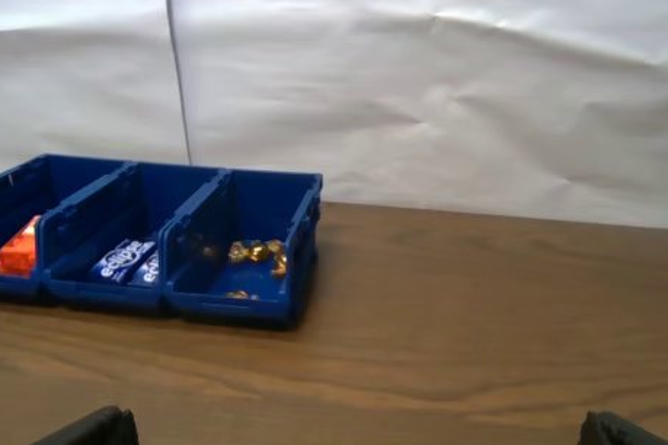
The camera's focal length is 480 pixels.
Q: Find the depth of the blue plastic tray at (105, 202).
A: It's roughly 0.433 meters from the lens.
Q: To grab the blue plastic tray at (105, 202), do I steer left or right?
A: Left, as far as I can tell.
